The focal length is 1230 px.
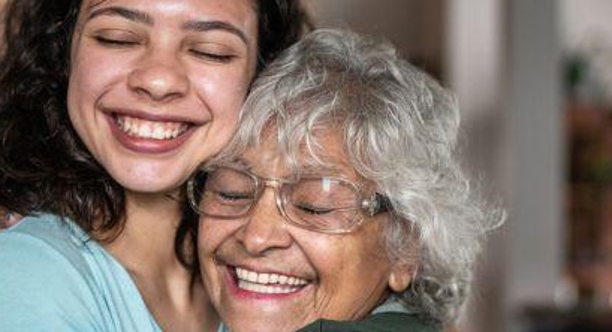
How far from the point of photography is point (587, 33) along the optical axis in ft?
23.1

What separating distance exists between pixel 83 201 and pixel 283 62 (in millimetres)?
291

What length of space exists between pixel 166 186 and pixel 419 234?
30 cm

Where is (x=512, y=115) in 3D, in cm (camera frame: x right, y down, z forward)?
(76, -18, 460)

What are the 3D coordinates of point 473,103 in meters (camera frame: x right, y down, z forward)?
(0.94, -0.35, 7.06)

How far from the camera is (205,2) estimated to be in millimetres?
1447

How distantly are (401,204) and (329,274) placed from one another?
0.11 metres

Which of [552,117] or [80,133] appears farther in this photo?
[552,117]

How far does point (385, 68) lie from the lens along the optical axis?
1437 mm

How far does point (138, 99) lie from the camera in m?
1.42

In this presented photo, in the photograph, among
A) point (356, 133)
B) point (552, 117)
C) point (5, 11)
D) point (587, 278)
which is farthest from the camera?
point (587, 278)

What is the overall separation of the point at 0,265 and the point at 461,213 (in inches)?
21.7

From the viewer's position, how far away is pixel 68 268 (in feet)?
4.13

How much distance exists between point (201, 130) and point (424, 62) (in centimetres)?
47

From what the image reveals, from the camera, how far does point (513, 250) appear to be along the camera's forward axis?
4.59 meters

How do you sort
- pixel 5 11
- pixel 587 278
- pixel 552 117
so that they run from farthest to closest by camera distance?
pixel 587 278 > pixel 552 117 > pixel 5 11

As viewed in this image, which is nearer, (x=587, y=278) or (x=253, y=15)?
(x=253, y=15)

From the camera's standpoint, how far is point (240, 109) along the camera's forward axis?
1458mm

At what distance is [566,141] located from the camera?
642cm

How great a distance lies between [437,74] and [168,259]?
6.05 m

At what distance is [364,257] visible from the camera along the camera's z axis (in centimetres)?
140

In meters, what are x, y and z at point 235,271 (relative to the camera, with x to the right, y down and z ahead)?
(-0.08, 0.12, 1.43)

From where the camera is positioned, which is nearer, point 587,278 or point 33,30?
point 33,30
